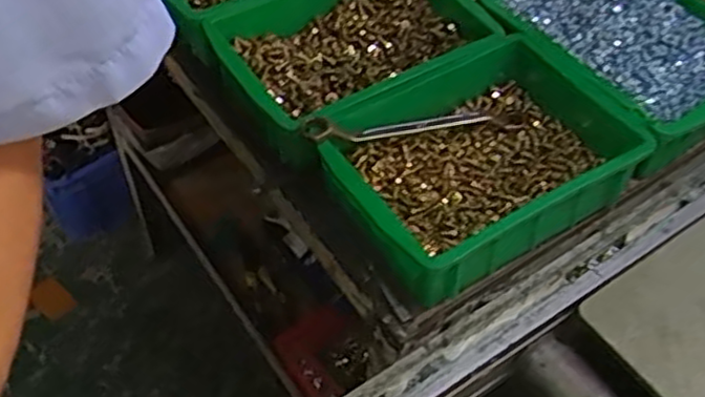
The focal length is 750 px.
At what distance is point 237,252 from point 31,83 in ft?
2.844

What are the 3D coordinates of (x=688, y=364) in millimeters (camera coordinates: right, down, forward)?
(272, 135, 610)

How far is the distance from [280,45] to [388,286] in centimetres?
28.5

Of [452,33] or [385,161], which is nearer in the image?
[385,161]

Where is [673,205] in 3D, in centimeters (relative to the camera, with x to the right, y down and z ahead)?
(29.7, 0.6, 69.9)

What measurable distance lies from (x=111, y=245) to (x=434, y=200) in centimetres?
101.2

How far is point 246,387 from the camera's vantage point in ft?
4.444

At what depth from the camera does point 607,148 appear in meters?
0.727

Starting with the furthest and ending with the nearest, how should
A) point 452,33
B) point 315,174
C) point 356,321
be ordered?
point 356,321, point 452,33, point 315,174

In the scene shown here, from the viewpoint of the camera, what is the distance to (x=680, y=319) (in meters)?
0.629

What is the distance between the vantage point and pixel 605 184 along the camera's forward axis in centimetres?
62.4

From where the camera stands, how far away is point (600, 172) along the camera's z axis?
1.971 feet

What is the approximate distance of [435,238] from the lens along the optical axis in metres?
0.631

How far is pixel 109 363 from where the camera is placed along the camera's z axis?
4.621 feet

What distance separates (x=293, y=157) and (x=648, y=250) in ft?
1.067

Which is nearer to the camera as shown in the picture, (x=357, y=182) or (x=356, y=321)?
(x=357, y=182)

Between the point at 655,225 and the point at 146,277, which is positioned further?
the point at 146,277

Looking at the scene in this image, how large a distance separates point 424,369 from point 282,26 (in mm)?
395

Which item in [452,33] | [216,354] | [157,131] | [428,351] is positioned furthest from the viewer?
[216,354]

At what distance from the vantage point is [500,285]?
2.102ft

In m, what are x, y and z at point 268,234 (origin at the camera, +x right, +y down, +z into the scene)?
(-0.124, 0.053, 1.110)

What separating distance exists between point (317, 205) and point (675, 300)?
32.0 cm

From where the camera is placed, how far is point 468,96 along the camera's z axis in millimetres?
734
